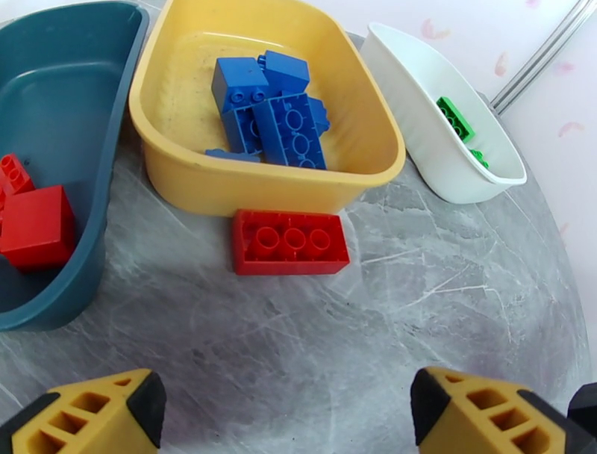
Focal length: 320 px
Q: Is it false that the teal container at <74, 113> sits left of the photo's centre?
A: No.
Q: Pulling the teal container at <74, 113> toward the side edge of the photo it's farthest from: left or right?
A: Right.
